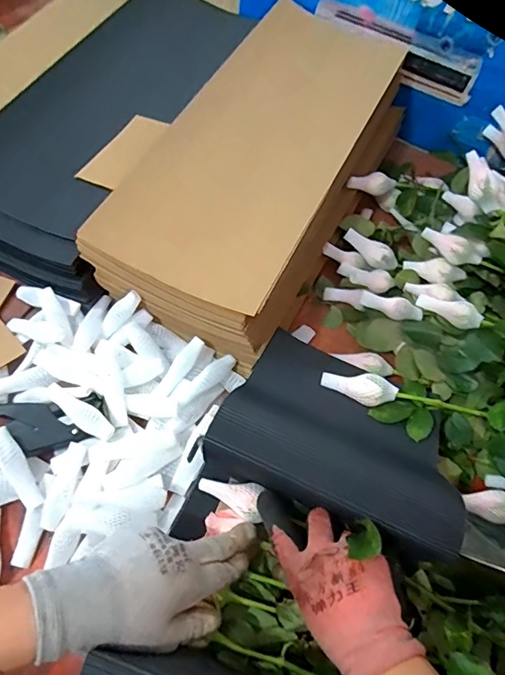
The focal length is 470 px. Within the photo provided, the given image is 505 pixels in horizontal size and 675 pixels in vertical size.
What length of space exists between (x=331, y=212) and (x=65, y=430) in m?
0.437

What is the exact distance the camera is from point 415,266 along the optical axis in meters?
0.643

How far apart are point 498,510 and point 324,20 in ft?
2.501

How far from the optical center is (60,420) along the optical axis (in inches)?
20.29

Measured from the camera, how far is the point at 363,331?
2.003 ft

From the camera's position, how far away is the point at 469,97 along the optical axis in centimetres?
75.6

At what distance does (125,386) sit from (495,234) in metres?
0.504

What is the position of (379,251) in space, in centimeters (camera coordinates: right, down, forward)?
(17.5, -11.8, 64.4)

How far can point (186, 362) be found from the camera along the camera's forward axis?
0.548 meters

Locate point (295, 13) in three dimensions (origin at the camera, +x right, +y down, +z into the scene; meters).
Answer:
(0.067, -0.512, 0.746)

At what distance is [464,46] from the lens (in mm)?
712

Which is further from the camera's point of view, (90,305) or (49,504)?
(90,305)

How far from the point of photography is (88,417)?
20.09 inches

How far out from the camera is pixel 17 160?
25.56 inches

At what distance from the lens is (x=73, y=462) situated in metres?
0.491

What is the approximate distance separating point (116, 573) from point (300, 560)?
0.142 metres

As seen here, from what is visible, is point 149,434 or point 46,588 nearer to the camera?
point 46,588

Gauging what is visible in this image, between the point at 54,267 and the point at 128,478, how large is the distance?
26.4 centimetres

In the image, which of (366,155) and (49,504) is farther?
(366,155)

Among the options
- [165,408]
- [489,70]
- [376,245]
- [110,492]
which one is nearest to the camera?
[110,492]

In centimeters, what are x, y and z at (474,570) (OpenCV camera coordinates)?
(21.8, 22.9, 45.3)

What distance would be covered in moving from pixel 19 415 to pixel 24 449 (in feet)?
0.146

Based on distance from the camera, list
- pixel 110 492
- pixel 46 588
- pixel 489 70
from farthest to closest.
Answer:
1. pixel 489 70
2. pixel 110 492
3. pixel 46 588
